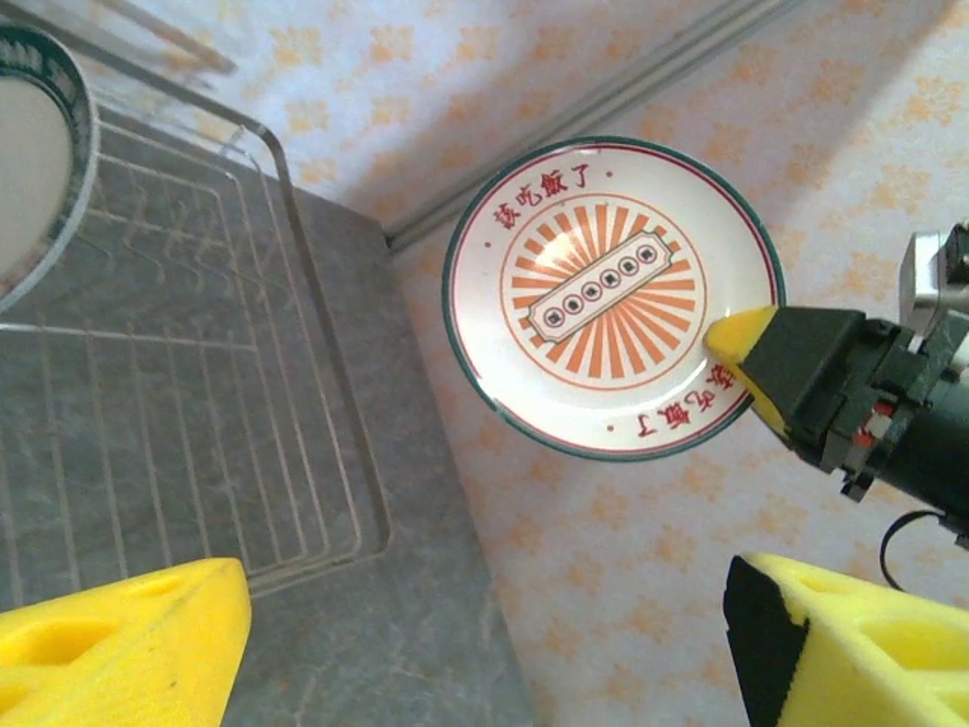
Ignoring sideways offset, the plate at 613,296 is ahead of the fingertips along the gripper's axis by 24 centimeters.
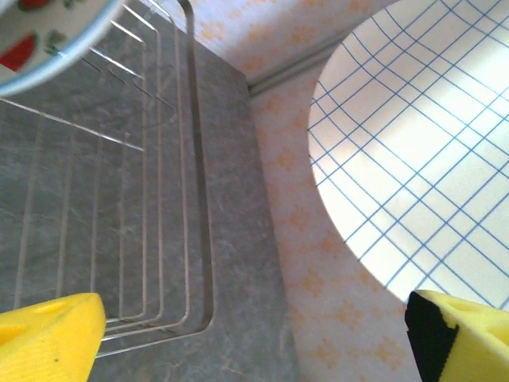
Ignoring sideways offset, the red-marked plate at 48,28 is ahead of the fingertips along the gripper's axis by 17 centimeters.
